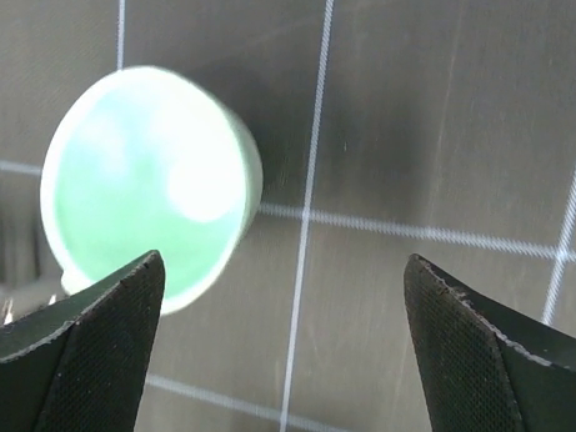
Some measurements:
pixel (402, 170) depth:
21.2 cm
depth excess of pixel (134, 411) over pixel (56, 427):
4.0 cm
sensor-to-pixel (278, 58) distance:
22.0 cm
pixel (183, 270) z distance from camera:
19.7 cm
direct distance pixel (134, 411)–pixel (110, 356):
2.5 cm
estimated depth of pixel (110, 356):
10.7 cm
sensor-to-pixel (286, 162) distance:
22.8 cm
